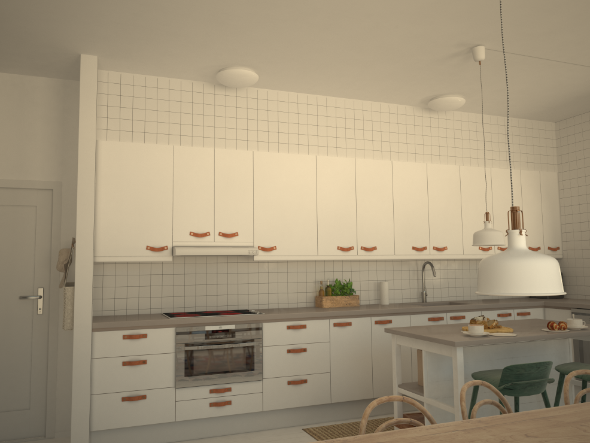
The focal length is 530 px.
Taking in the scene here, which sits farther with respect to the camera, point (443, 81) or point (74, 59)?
point (443, 81)

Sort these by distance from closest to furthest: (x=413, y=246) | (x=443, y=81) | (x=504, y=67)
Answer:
(x=504, y=67) → (x=443, y=81) → (x=413, y=246)

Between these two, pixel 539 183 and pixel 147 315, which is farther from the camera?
pixel 539 183

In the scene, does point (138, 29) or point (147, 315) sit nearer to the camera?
point (138, 29)

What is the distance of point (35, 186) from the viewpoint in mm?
4290

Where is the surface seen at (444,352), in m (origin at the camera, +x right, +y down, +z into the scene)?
(0.91, 0.80, 3.24)

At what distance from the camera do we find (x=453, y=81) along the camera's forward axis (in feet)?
15.1

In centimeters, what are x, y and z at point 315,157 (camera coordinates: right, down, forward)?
(19, -59, 485)

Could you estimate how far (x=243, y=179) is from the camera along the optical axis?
15.0 feet

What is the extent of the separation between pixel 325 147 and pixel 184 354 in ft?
7.25

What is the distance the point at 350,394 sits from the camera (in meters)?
4.53

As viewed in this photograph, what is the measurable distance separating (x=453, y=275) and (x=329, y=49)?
116 inches

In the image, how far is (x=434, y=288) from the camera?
18.3 feet

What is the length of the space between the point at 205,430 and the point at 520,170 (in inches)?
163

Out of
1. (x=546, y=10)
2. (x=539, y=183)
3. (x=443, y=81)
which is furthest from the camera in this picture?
(x=539, y=183)

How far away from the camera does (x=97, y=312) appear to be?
14.4 ft

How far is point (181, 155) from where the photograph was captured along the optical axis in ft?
14.5

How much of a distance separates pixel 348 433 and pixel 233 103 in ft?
9.45

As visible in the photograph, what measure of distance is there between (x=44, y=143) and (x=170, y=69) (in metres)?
1.21

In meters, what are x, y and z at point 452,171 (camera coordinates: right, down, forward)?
(1.61, -0.51, 5.39)

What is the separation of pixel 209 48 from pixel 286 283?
7.35 feet

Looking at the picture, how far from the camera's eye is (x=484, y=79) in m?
4.56

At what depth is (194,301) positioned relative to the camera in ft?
15.3
